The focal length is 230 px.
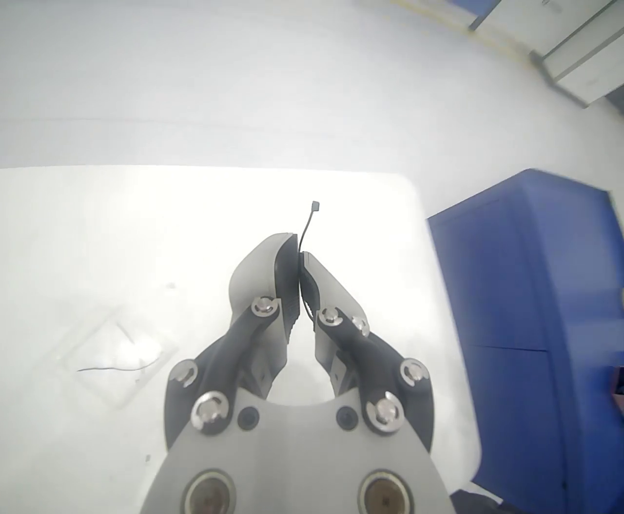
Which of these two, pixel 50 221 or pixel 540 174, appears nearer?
pixel 50 221

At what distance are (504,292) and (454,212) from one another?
0.629 ft

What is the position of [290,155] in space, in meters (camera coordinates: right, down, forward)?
(-0.065, -0.553, 1.251)

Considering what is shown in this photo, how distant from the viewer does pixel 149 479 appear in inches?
10.03

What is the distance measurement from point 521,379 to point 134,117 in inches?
62.91

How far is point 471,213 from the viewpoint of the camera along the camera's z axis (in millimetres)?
476

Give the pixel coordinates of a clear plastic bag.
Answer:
(117, 360)

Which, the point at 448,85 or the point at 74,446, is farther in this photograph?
the point at 448,85

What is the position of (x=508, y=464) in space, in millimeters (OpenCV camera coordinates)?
(391, 393, 393)

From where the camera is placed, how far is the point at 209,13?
52.28 inches

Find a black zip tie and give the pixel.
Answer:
[307,226]

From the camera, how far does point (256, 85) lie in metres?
1.293

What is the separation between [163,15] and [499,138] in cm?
268.5

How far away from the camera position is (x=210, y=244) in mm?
342

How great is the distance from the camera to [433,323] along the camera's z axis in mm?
427

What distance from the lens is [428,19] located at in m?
2.131

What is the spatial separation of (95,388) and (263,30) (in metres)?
1.986

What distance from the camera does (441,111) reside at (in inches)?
69.92

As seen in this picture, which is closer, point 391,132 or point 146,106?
point 146,106
